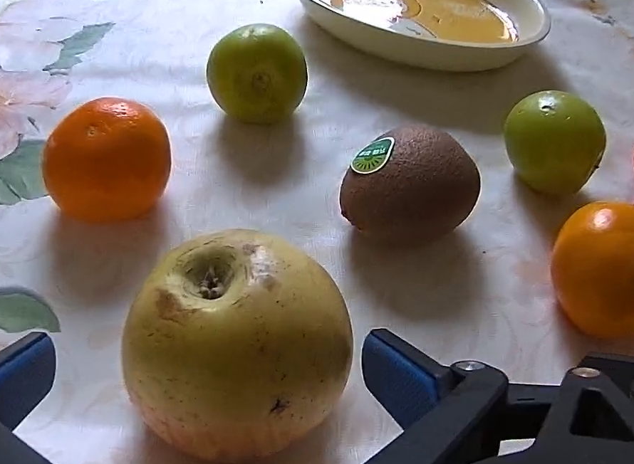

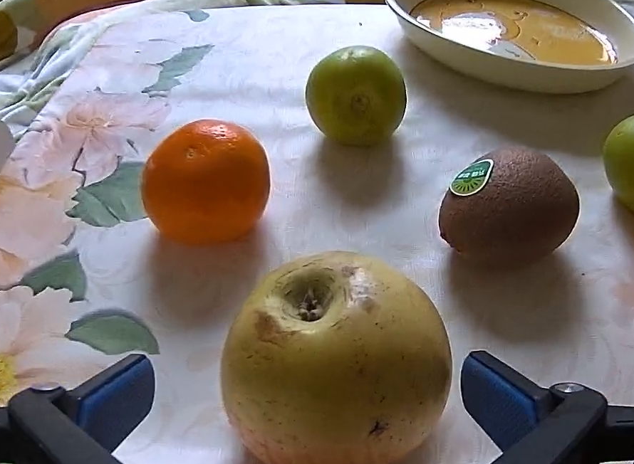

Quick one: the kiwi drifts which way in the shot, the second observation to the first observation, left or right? left
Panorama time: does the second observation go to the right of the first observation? no
